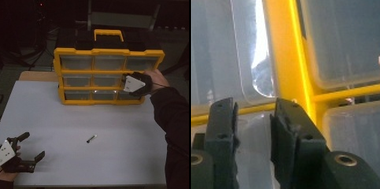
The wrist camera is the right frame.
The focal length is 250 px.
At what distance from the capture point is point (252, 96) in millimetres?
106

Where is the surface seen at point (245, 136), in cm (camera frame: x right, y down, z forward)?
(-1.5, 1.5, 9.1)

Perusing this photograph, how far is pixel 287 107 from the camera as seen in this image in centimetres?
10.0

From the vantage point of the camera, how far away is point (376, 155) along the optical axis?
88 millimetres

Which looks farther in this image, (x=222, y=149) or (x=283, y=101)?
(x=283, y=101)

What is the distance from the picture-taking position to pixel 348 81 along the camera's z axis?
10.9 centimetres

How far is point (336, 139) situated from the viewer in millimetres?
110

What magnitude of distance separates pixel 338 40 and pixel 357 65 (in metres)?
0.013

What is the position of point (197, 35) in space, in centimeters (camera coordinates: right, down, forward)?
(-5.0, -3.4, 13.7)

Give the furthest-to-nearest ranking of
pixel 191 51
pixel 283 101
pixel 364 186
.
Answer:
pixel 191 51 → pixel 283 101 → pixel 364 186

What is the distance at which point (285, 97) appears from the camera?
0.110 meters

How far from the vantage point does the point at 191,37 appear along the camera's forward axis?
139 mm

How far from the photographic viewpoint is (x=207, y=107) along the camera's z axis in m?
0.116

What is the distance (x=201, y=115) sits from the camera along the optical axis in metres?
0.118

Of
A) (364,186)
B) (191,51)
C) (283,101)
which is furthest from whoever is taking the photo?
(191,51)

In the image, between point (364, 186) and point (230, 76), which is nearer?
point (364, 186)

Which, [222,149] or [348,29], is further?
[348,29]

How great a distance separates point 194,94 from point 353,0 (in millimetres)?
86

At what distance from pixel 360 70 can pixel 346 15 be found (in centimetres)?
2.4

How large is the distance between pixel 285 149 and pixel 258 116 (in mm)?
18

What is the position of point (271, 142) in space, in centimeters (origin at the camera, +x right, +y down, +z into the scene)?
(-0.5, 1.7, 8.9)

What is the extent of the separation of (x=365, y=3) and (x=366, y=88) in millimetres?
34

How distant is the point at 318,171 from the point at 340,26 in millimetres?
63
